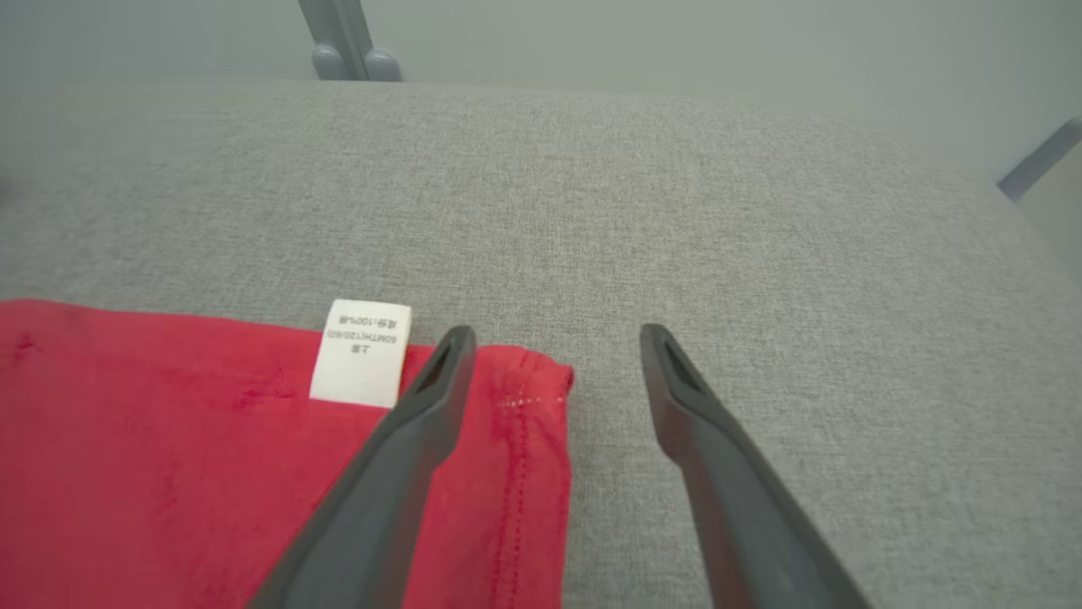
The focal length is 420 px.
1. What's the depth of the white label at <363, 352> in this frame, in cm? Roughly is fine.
I'd say 13 cm.
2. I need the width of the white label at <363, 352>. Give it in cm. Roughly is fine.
About 3 cm across.
